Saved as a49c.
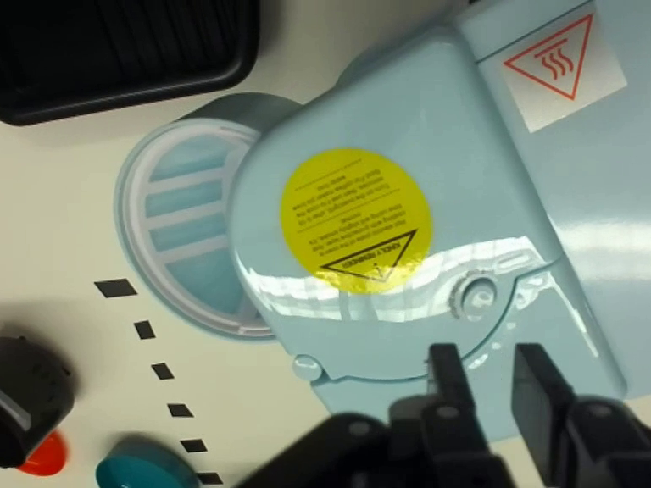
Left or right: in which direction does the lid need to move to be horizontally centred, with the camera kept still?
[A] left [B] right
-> [A] left
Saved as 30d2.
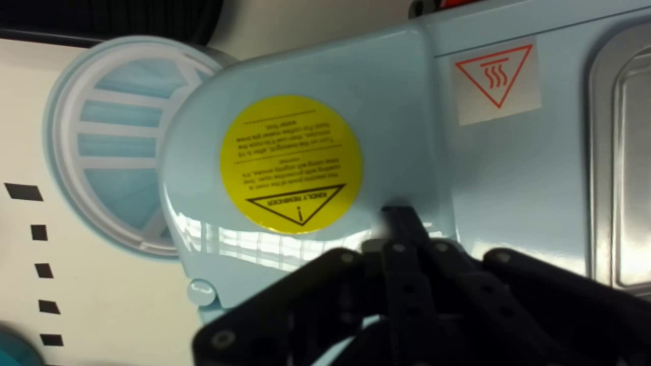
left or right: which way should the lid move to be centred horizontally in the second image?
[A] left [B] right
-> [B] right
